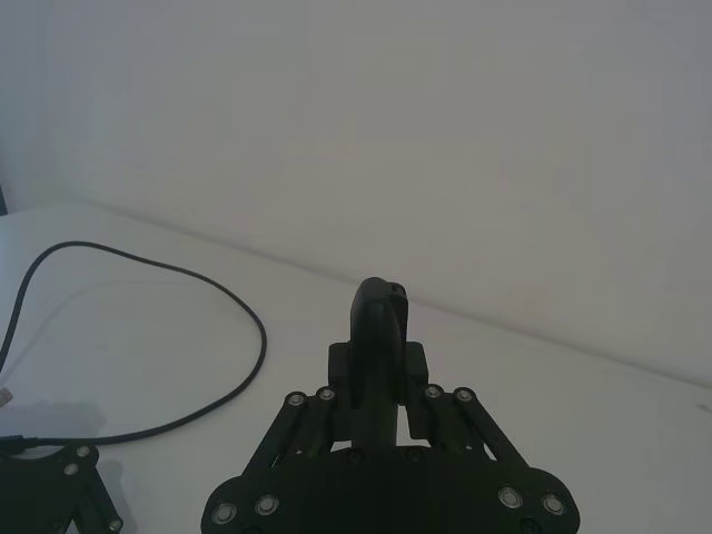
Q: Estimate how far from the lens the point at (306, 481) is.
A: 105 millimetres
Q: What's the distance to the point at (300, 368) from the camera position?
A: 417 millimetres
Q: Based on this photo, what's the distance between the point at (372, 437) and the point at (300, 368)?
A: 282 millimetres
Q: How far from the point at (307, 510) is the point at (409, 403)?
A: 62 millimetres
Q: State how much farther from the camera the point at (274, 305) is than the point at (307, 510).
A: 405 millimetres
Q: What's the distance from my viewpoint to the point at (409, 403)?
A: 152 millimetres
Q: I'd like the distance from the camera to the point at (381, 298).
A: 151 millimetres
Q: In three-dimensional space, how far apart are the point at (381, 298) and the point at (274, 305)?
A: 368 millimetres
